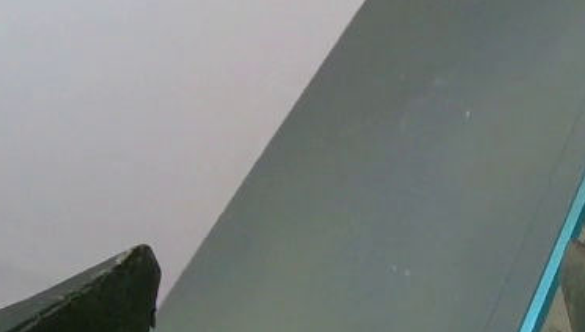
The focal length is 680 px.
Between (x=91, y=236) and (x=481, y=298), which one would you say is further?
(x=91, y=236)

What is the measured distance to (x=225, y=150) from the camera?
0.741 meters

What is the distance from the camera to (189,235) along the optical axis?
0.786 m

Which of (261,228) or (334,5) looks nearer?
(261,228)

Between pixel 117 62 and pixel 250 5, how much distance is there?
0.137 m

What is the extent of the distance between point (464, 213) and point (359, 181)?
3.74 inches

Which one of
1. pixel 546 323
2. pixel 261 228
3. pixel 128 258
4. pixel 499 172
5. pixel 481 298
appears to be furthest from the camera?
pixel 261 228

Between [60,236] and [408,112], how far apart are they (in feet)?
1.609

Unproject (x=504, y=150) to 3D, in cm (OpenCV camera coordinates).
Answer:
(9.7, -0.7, 29.9)

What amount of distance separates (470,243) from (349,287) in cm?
7.0

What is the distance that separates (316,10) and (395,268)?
1.398ft

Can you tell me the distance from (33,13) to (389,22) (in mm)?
334

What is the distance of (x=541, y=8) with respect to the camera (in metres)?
0.348

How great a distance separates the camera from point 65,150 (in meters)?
0.709

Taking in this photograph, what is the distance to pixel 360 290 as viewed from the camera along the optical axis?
31.6cm

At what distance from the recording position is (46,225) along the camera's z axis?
0.747 m

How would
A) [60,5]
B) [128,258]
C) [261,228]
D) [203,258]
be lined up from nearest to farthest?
[128,258]
[261,228]
[203,258]
[60,5]

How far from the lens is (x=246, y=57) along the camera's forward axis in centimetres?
69.4

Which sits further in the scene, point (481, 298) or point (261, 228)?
point (261, 228)

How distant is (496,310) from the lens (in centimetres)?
24.5

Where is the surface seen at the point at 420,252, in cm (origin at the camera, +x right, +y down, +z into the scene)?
(5.8, 3.9, 30.0)

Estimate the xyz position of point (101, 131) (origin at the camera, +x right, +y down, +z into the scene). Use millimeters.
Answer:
(-184, -35, 706)

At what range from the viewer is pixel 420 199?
0.325 metres
